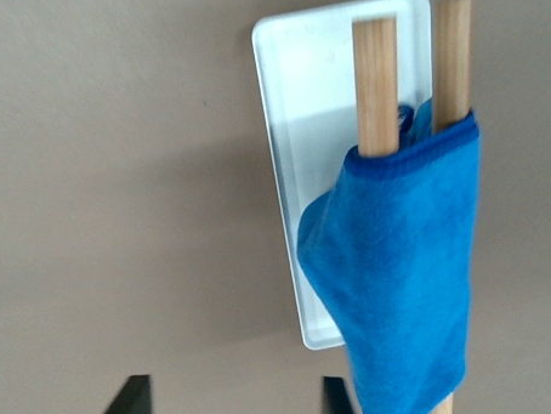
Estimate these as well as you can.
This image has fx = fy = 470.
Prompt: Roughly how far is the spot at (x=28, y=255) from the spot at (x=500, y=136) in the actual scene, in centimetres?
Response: 33.8

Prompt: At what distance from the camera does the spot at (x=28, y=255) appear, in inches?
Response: 12.7

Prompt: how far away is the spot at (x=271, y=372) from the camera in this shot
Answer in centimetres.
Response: 38.1

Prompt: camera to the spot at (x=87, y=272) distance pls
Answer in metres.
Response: 0.333

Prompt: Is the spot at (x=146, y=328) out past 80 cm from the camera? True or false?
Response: False

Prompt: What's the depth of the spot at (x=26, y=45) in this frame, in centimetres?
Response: 27.9

